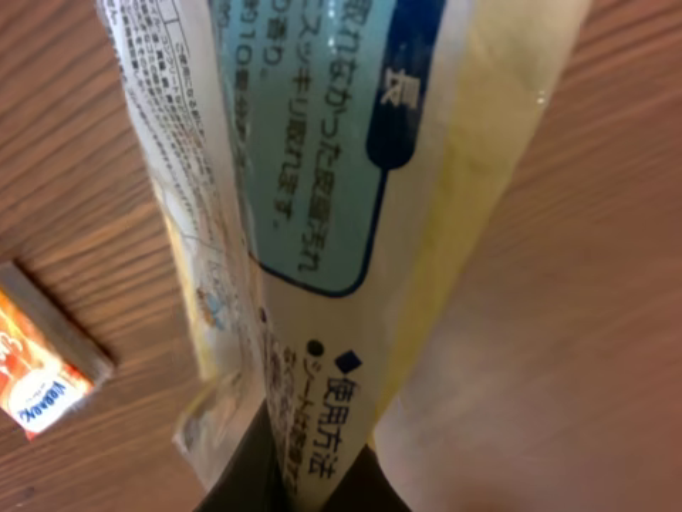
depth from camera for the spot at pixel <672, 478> The depth is 28.0 centimeters.
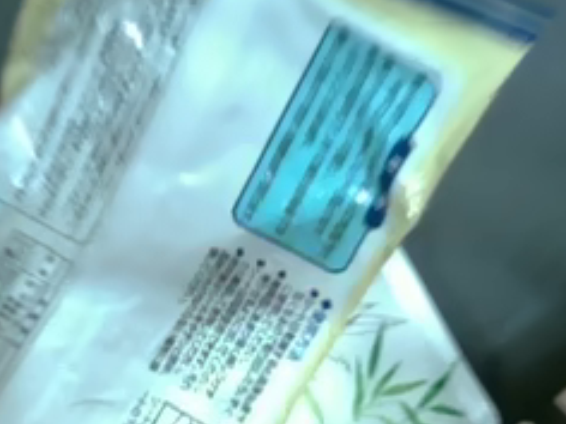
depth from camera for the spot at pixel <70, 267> The depth is 20.4 centimeters.
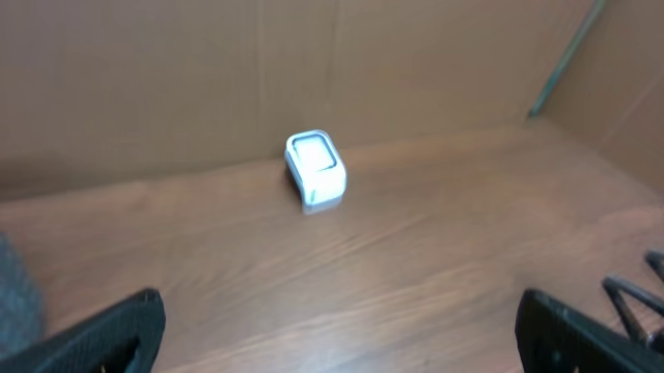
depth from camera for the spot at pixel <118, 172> The depth is 64.0 centimeters.
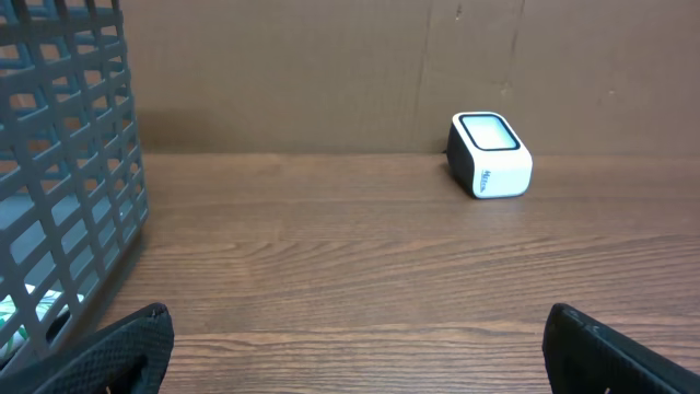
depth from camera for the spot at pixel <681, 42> The depth is 57.5 centimeters.
